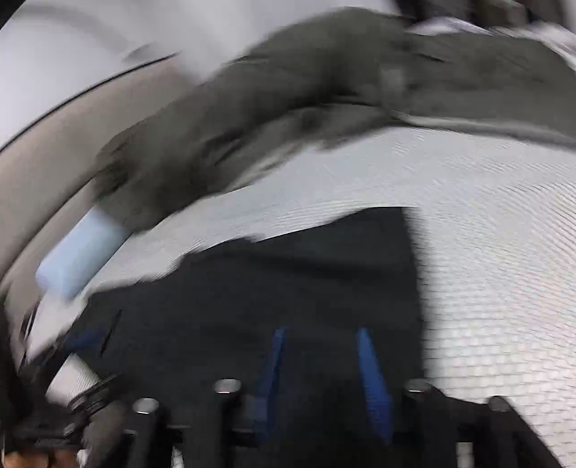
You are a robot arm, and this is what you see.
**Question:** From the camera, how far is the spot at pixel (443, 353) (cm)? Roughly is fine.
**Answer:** 15

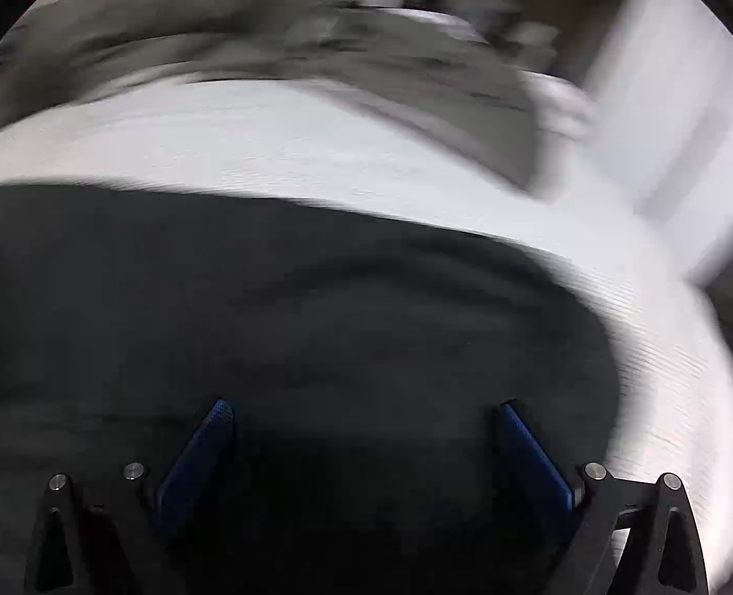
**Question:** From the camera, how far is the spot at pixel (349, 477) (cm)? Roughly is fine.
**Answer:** 10

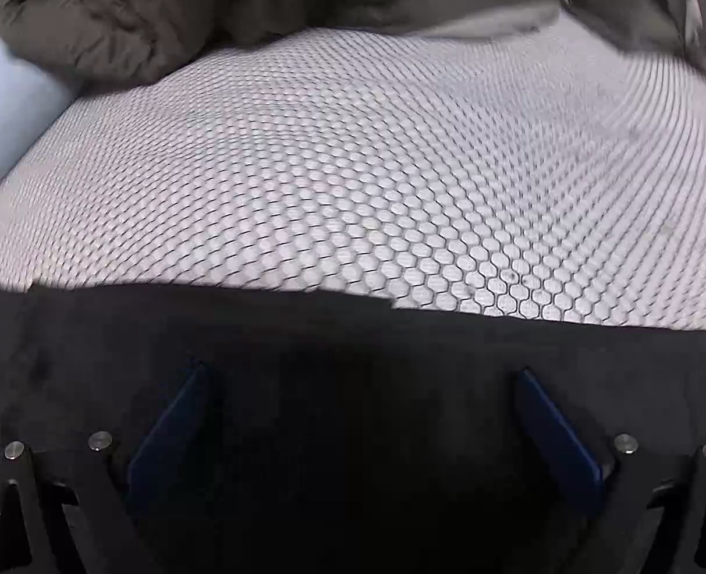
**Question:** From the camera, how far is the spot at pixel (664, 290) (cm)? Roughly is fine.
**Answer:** 14

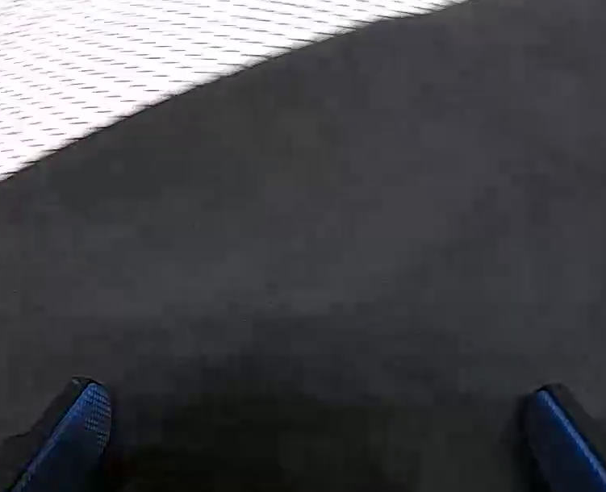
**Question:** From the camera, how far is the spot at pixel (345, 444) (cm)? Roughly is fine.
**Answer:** 11

